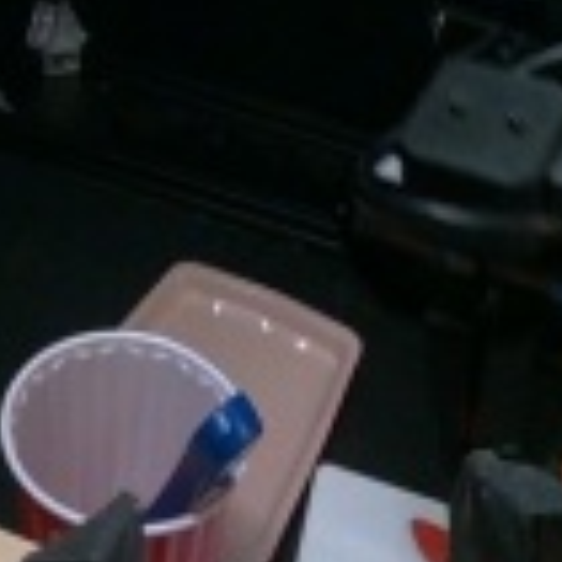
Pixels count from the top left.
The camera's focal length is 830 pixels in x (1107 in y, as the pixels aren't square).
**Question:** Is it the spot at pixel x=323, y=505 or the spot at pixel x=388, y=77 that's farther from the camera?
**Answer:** spot at pixel x=388, y=77

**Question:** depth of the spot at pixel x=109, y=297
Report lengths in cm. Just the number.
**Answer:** 58.8

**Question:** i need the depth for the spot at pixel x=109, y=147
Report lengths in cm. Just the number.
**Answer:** 73.0

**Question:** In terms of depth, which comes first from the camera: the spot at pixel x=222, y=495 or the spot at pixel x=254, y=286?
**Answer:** spot at pixel x=222, y=495

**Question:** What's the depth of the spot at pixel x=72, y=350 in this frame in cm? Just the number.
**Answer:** 35.2

